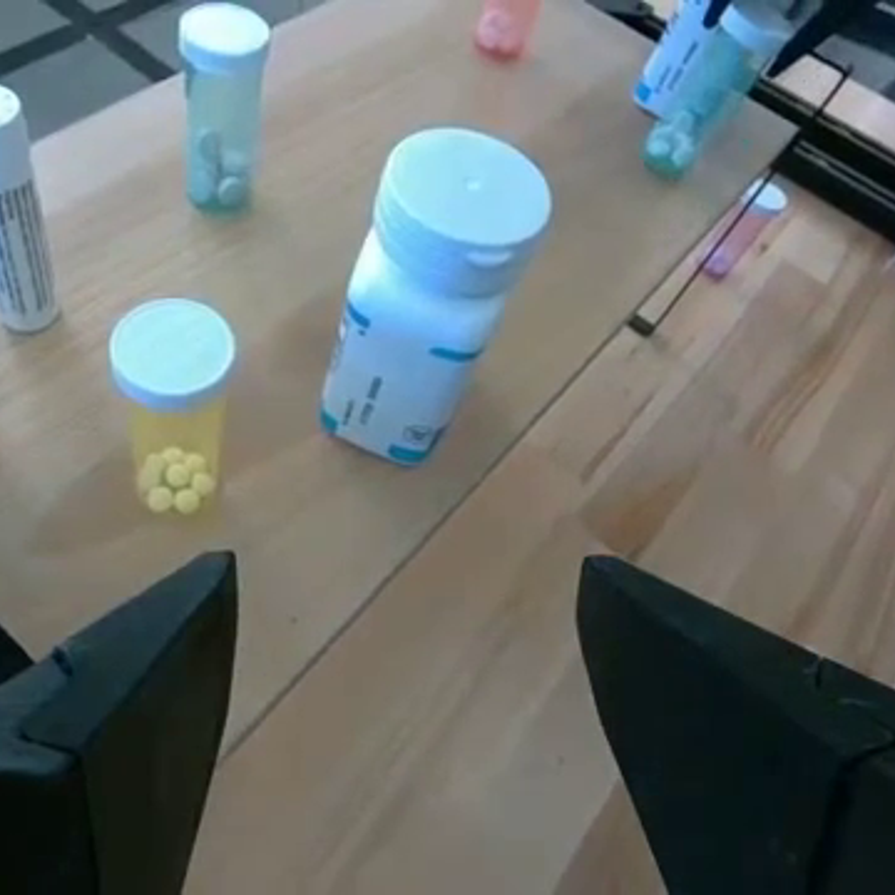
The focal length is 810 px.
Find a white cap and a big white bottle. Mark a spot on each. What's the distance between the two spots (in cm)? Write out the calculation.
White cap: at (172, 344), depth ≈ 17.0 cm
Big white bottle: at (463, 190), depth ≈ 17.8 cm
Gap across the image ≈ 7.2 cm
Depth gap = 17.8 − 17.0 = 0.8 cm
Straight-line distance = √(gap across the image² + depth gap²) = √(7.2² + 0.8²) = 7.2 cm
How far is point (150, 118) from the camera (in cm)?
30.1
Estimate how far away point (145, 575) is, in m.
0.206
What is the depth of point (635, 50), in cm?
37.9
